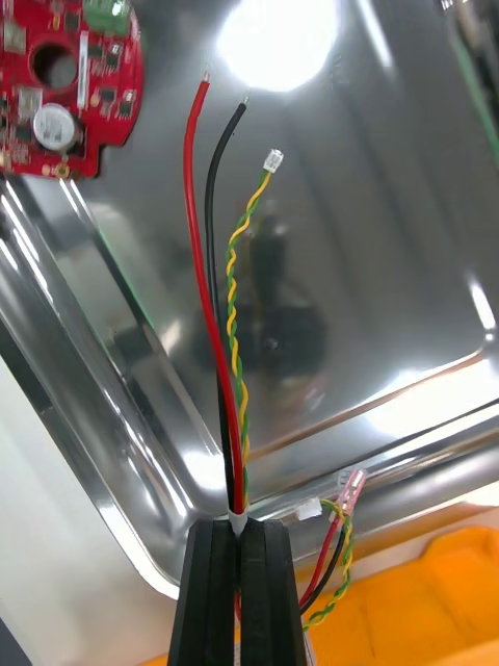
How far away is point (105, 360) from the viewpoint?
0.675ft

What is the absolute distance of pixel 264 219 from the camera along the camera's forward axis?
0.619 ft

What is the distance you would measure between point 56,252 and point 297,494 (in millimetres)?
172

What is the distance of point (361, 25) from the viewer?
0.170 m

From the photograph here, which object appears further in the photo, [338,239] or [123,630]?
[123,630]

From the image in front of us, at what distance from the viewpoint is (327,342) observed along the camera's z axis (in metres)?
0.199

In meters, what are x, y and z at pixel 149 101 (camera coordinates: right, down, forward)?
(-0.041, -0.102, 0.180)

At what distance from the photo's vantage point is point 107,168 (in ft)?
0.614

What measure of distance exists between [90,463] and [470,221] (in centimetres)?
20.5

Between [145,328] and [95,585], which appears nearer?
[145,328]

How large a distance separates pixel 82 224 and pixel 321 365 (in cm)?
13.3

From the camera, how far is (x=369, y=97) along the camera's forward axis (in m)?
0.176

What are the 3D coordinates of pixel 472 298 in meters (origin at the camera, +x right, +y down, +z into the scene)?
(0.109, -0.016, 0.192)

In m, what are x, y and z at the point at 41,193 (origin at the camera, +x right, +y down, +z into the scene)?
(-0.093, -0.065, 0.190)

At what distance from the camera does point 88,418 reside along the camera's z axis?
0.195 m

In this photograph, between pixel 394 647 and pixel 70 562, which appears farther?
pixel 70 562

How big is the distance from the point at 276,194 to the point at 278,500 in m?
0.154

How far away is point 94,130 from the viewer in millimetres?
179

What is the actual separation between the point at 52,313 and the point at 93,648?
206 millimetres

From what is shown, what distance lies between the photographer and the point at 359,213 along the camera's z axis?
0.186 meters

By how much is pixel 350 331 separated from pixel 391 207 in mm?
59
